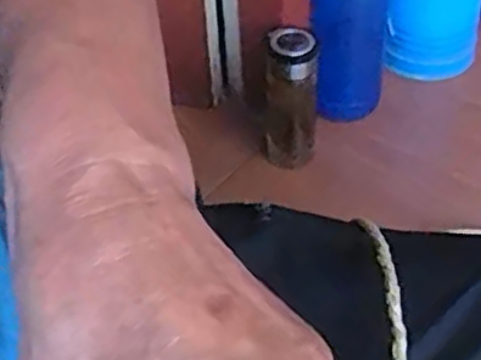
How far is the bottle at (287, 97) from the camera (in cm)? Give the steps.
Edges: (292, 26), (288, 168)
Physical size ≈ 18.4 cm
Size in pixels = sqrt((292 - 288)^2 + (168 - 26)^2) = 142 px
Focal length ≈ 770 px
Distance = focal length * physical size / size in pixels = 770 * 18.4 / 142 = 99.8 cm
